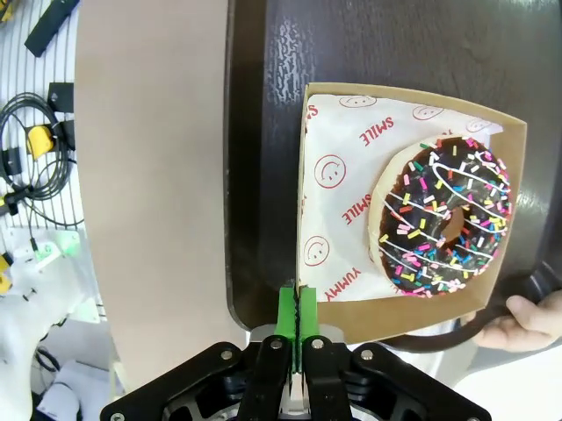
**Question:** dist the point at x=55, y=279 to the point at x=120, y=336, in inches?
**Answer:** 7.6 in

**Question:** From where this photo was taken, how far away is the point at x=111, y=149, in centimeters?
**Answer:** 39.7 cm

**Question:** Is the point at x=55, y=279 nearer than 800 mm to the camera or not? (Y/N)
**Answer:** Y

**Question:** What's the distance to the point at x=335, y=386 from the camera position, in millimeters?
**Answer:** 79 mm

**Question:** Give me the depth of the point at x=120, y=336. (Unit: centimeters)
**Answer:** 50.2 cm

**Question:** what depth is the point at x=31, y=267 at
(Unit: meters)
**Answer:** 0.507 m

